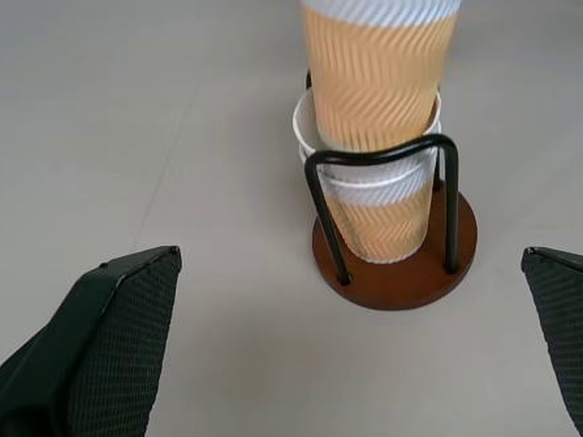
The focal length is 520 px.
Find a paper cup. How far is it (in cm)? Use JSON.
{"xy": [380, 4], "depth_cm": 17.5}
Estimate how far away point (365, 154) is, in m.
0.22
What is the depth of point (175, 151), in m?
0.43
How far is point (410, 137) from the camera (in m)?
0.23
